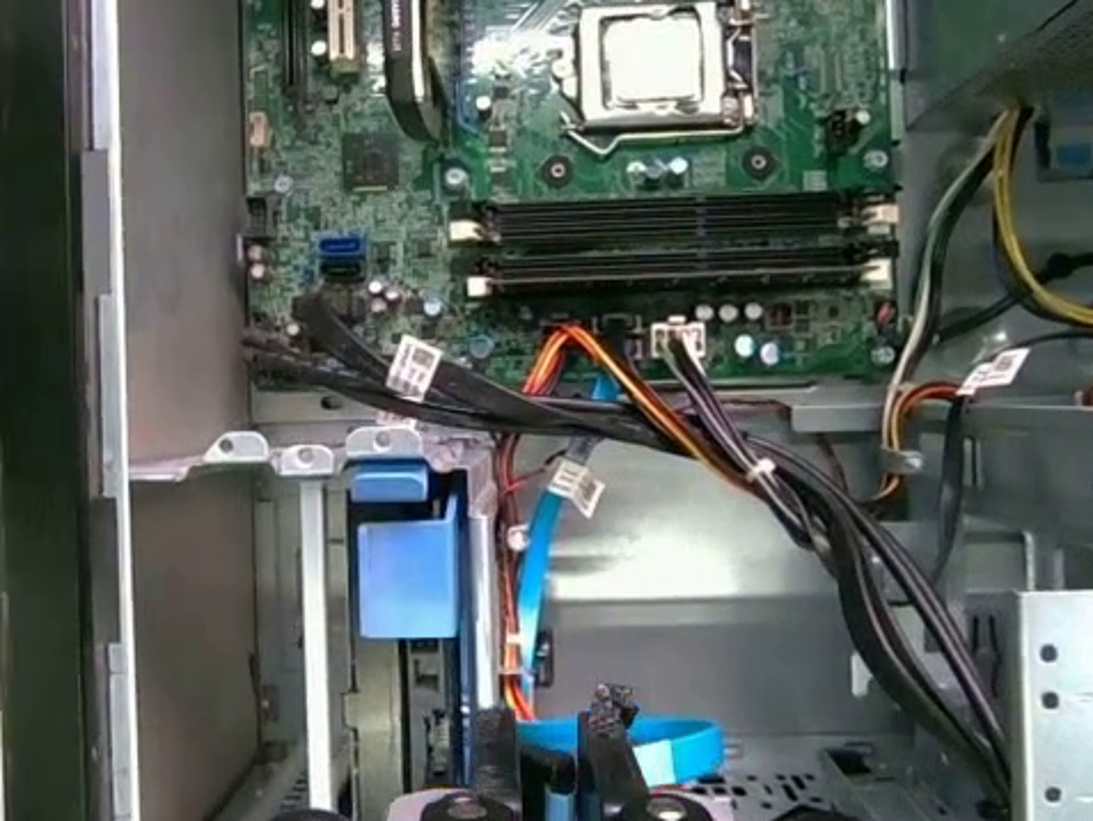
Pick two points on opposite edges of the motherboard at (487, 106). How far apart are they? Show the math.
Physical size ≈ 24.3 cm
Opposite edges: (246, 106), (887, 106)
Apparent size = 887 - 246 = 641 px
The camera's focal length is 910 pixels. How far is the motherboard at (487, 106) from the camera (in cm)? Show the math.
Distance from the camera = focal length * physical size / apparent size = 910 * 24.3 / 641 = 34.5 cm
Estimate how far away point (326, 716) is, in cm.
20.9
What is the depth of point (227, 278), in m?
0.326
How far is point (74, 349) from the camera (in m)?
0.193
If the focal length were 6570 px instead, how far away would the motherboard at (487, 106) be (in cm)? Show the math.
Distance from the camera = focal length * physical size / apparent size = 6570 * 24.3 / 641 = 249.1 cm
